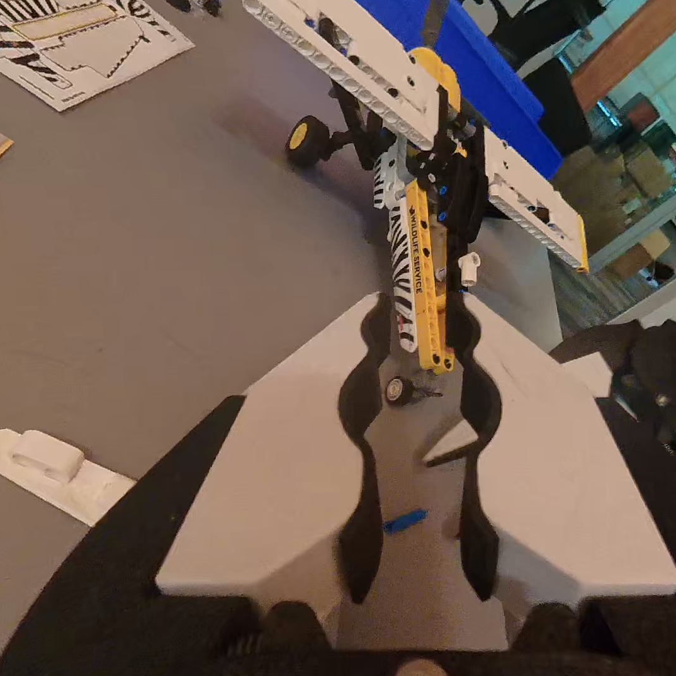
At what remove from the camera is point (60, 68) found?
0.25 meters

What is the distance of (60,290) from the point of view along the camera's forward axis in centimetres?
18.5

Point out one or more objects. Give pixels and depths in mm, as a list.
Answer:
- plane model (416,160): 269 mm
- desk (99,265): 201 mm

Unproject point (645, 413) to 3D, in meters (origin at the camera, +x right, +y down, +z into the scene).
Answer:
(0.151, 0.037, 0.222)

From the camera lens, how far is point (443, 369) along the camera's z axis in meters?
0.23

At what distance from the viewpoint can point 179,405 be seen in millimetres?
186

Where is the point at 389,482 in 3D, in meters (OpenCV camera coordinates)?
(0.026, 0.065, 0.222)

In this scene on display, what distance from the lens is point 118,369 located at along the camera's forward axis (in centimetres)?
18.1

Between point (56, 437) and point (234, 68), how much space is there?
0.29 m

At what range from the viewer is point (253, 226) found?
27.0 centimetres

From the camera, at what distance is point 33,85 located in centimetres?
23.2

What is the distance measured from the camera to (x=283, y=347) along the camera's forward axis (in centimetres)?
23.2
